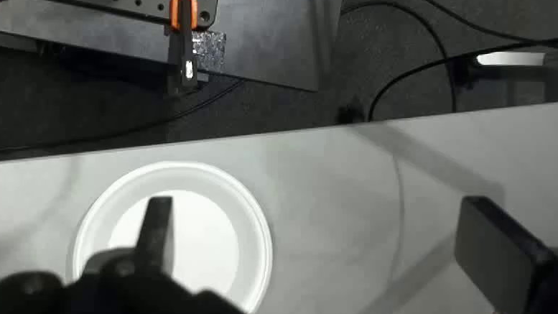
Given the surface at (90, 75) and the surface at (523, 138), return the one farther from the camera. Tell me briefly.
Looks like the surface at (90, 75).

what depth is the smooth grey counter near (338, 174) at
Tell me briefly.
Estimated at 67.4 cm.

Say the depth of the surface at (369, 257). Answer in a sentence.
The surface at (369, 257) sits about 69.2 cm away.

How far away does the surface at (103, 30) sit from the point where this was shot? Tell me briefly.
About 56.9 cm.

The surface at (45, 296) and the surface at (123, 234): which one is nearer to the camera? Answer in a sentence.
I'd say the surface at (45, 296).

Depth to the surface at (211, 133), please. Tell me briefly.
141.7 cm from the camera.

